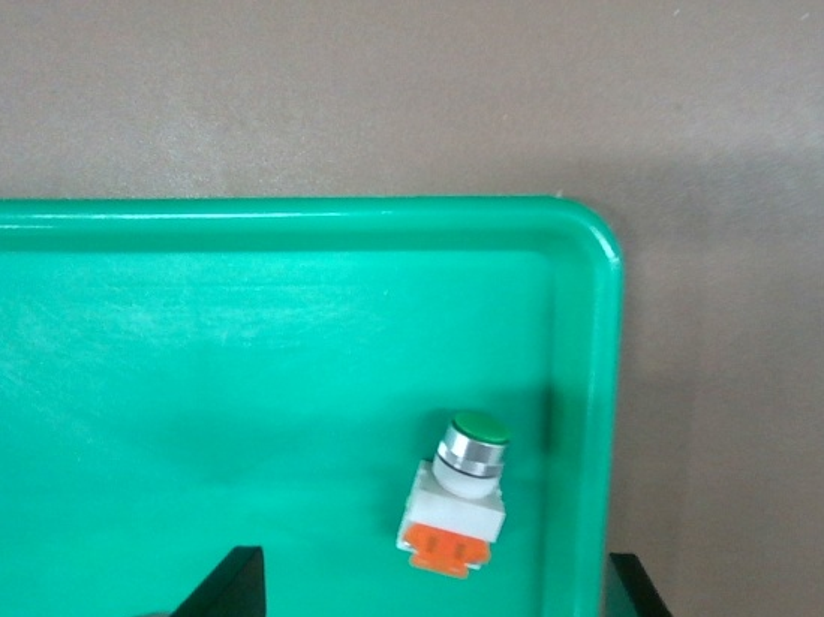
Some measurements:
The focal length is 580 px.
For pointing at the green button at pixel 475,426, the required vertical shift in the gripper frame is up.
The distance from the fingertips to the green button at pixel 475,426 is 0.084m.
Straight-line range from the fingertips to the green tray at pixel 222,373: 0.139m.
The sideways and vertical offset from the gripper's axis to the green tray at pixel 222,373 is 0.096m left and 0.052m up.
